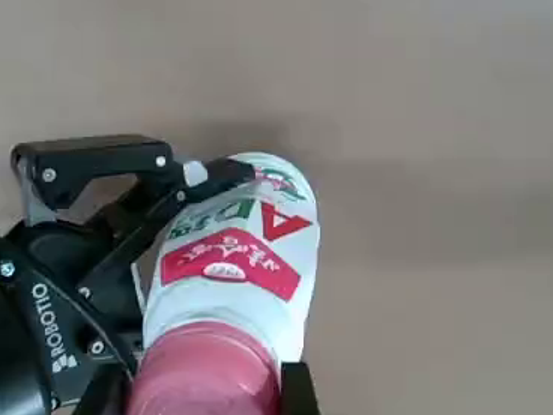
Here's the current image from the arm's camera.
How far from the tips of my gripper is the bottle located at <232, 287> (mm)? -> 31
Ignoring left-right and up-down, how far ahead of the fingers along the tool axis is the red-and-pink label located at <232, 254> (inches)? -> 1.4
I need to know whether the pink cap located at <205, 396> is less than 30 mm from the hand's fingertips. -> yes
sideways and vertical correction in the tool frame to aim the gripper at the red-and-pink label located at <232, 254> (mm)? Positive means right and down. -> 6, -27
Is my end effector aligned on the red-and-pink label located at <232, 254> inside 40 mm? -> yes
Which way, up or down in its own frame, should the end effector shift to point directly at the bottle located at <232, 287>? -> up
